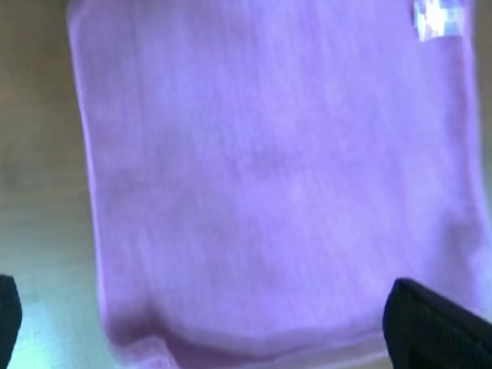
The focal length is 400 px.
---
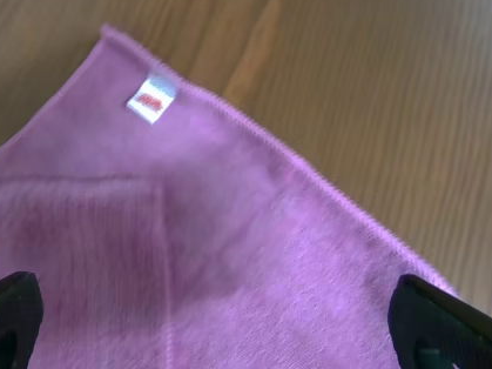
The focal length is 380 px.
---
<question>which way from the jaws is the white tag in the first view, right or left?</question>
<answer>right</answer>
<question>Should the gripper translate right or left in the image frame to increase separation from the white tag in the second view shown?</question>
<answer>right</answer>
